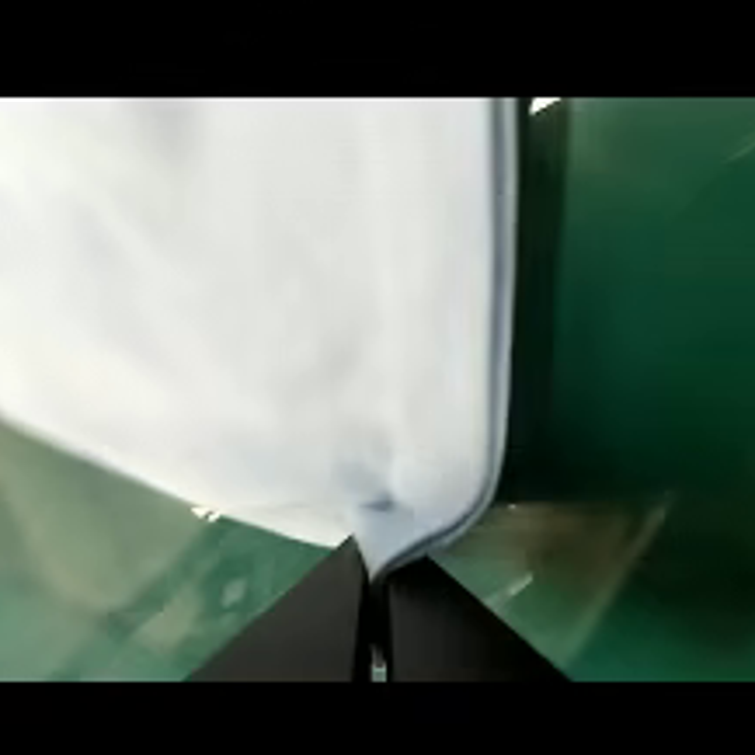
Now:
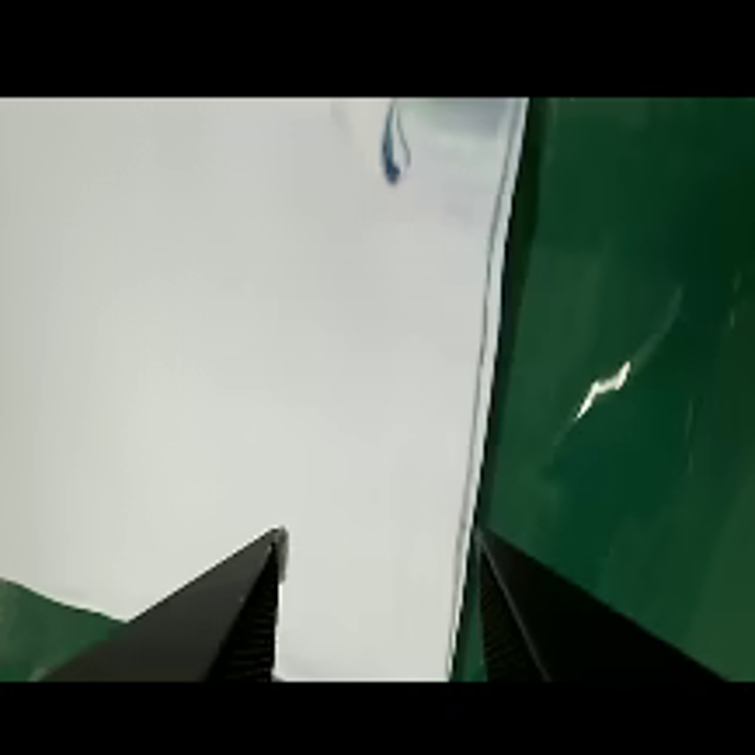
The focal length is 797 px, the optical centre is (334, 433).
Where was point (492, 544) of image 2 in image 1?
on the gripper
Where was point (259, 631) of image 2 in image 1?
on the gripper
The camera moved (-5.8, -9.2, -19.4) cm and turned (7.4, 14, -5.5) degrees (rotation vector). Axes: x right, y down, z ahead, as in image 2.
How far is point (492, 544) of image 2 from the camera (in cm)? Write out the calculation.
Same point in image 1: it moves with the camera, so can't triangulate
Depth ≈ 15.5 cm
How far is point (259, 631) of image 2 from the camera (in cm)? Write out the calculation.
Same point in image 1: it moves with the camera, so can't triangulate
Depth ≈ 14.6 cm
